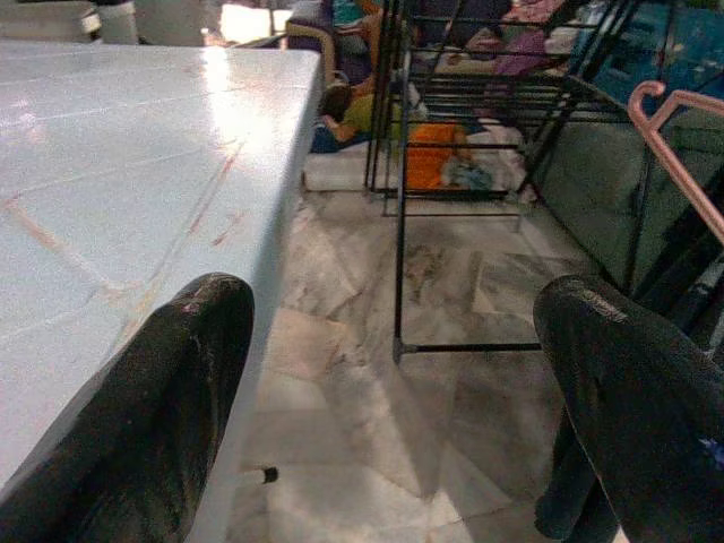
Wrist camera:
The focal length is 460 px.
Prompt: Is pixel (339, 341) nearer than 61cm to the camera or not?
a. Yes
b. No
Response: b

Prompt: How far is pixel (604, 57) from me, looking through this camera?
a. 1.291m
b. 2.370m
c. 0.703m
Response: a

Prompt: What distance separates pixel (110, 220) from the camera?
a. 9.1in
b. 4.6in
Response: a

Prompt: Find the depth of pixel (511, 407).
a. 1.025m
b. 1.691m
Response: a

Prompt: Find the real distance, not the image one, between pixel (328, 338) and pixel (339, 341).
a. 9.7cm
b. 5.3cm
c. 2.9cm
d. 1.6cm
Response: c

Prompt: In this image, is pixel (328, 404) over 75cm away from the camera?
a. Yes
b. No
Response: a

